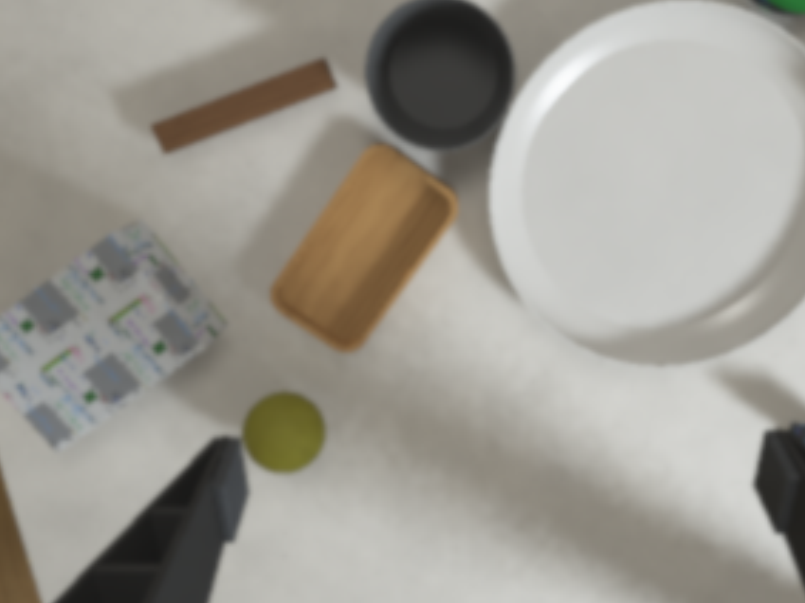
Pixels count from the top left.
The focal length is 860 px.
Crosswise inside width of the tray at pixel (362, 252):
0.06 metres
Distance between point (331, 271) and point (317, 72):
0.13 metres
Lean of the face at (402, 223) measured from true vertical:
90°
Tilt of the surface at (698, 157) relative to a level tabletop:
0°
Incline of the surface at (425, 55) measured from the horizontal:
0°
